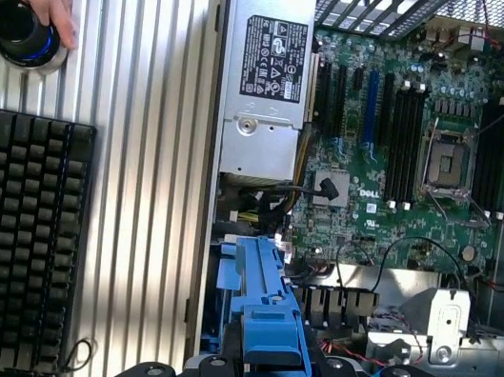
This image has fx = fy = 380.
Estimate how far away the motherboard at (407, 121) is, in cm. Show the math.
True size ~ 26.5 cm
Edges: (392, 243), (419, 35)
Size in the image = sqrt((419 - 392)**2 + (243 - 35)**2) = 210 px
Distance from the camera = focal length * true size / size in the image = 380 * 26.5 / 210 = 48.0 cm
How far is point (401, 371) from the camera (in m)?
0.104
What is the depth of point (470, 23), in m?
0.444
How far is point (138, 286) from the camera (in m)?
0.475
